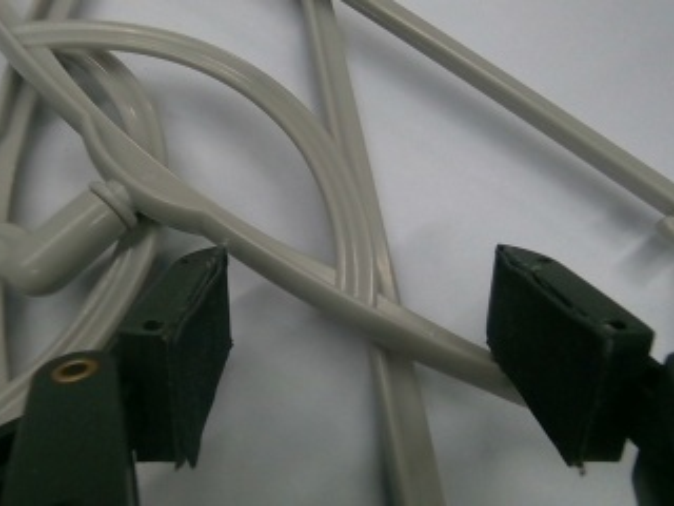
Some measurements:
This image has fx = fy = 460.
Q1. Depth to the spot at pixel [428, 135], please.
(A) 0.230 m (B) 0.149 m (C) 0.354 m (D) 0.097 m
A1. B

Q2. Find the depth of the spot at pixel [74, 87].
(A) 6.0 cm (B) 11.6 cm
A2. B

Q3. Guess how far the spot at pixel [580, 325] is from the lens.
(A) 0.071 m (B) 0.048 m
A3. A

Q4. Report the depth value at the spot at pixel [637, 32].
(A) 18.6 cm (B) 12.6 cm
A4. A

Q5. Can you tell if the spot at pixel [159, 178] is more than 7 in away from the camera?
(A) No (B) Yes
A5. A

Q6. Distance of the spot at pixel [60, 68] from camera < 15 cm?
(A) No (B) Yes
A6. B

